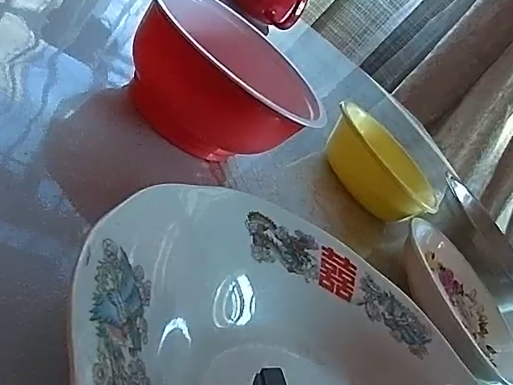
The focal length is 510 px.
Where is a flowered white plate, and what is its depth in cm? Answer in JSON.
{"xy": [198, 287], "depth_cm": 15.0}
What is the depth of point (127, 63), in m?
0.28
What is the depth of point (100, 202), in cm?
18.8
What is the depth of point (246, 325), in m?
0.17
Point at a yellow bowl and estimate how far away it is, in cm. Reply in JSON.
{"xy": [365, 156], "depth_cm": 35.8}
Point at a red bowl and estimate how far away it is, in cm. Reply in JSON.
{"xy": [212, 84], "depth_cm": 21.9}
